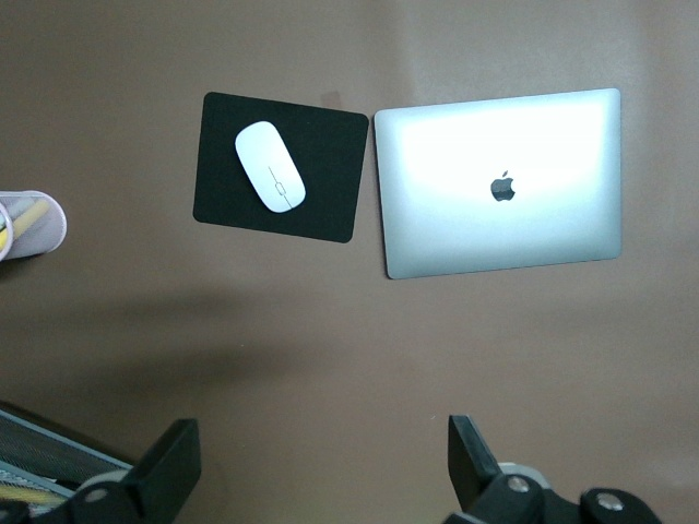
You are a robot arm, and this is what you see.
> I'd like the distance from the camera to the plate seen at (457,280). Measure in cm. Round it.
I don't see a plate.
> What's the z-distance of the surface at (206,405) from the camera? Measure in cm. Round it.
58 cm
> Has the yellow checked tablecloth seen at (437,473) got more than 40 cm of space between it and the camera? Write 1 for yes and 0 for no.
I can't answer that: there isn't a yellow checked tablecloth in the photo.
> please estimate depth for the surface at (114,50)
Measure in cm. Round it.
51 cm
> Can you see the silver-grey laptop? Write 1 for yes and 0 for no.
1
